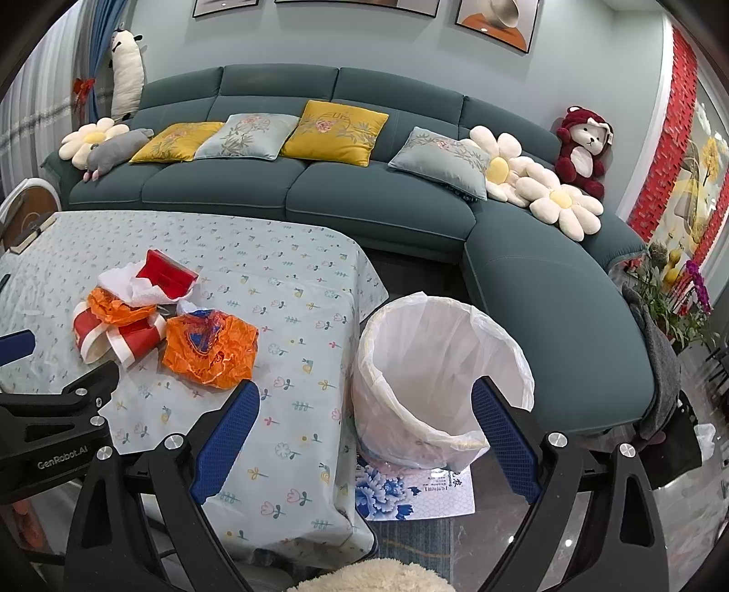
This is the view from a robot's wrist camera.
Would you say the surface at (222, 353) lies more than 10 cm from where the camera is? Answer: Yes
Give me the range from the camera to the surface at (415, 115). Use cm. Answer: ~125.0 cm
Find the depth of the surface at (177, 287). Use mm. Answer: ~360 mm
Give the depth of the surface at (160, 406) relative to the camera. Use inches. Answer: ~9.9 in
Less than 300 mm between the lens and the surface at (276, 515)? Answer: Yes
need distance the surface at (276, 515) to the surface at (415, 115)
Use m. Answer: ~1.646 m
